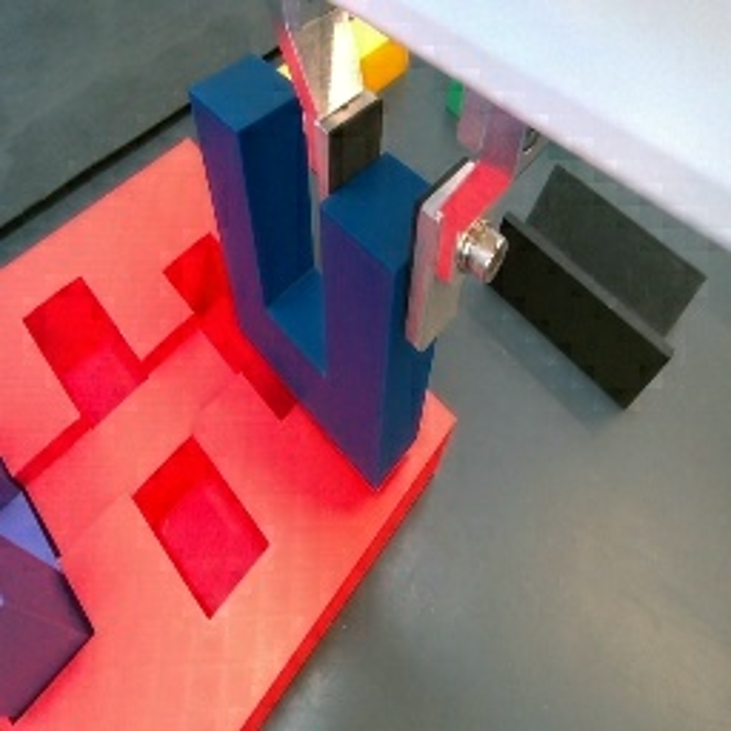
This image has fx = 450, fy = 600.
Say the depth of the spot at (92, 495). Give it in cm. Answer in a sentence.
From the viewpoint of this photo, the spot at (92, 495) is 21.3 centimetres away.
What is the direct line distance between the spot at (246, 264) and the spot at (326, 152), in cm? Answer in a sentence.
The segment joining the spot at (246, 264) and the spot at (326, 152) has a length of 7.8 centimetres.
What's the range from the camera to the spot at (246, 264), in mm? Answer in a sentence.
The z-distance from the camera to the spot at (246, 264) is 200 millimetres.
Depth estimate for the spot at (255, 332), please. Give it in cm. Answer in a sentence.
In this image, the depth of the spot at (255, 332) is roughly 23.0 centimetres.
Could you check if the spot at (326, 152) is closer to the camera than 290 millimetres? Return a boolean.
true
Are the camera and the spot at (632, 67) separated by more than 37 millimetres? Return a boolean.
true
